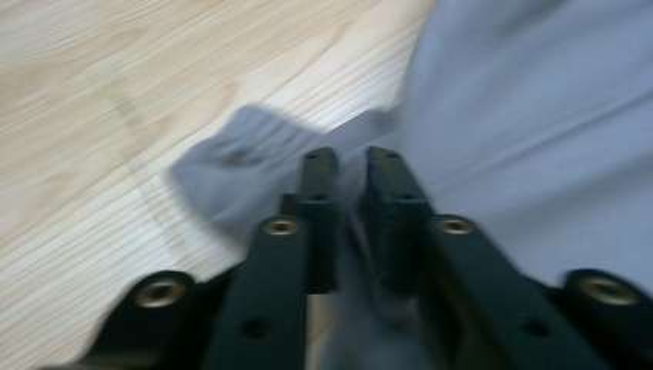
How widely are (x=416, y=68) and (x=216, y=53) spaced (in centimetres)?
9.9

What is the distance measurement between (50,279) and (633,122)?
0.801 feet

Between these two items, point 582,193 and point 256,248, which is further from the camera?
point 582,193

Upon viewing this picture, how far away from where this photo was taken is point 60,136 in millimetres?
153

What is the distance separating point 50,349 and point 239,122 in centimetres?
11.0

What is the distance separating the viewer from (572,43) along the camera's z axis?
159 mm

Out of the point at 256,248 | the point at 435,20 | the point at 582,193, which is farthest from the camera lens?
the point at 435,20

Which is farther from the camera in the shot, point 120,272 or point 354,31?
point 354,31

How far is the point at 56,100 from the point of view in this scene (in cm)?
16.0

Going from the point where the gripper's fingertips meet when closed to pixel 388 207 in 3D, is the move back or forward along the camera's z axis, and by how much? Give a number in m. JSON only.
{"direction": "back", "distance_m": 0.031}

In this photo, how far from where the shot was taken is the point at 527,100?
0.149 meters

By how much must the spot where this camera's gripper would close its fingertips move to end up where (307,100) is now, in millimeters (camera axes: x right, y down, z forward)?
(-19, -47, 42)

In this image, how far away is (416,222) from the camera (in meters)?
0.082

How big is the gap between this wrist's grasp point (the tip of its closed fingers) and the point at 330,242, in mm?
29

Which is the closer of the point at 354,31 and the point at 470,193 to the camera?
the point at 470,193

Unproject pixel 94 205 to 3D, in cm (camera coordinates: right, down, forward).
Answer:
(-9.8, 0.9, 14.0)

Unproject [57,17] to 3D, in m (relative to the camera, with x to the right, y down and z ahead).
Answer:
(-0.145, -0.090, 0.179)

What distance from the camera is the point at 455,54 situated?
160 millimetres

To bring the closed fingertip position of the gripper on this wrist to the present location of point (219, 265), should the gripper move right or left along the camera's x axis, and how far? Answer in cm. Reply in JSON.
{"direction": "left", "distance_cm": 4.9}

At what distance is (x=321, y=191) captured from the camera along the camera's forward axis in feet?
0.295

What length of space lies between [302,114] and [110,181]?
89mm

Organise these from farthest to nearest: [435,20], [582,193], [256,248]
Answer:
[435,20], [582,193], [256,248]

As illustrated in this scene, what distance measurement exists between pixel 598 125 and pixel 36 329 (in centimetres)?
23.6

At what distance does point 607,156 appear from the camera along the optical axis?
0.132 metres

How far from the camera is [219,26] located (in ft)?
0.570

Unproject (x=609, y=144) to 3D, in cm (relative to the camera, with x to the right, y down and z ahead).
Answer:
(11.5, -1.7, 13.5)

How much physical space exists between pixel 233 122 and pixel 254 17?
65mm
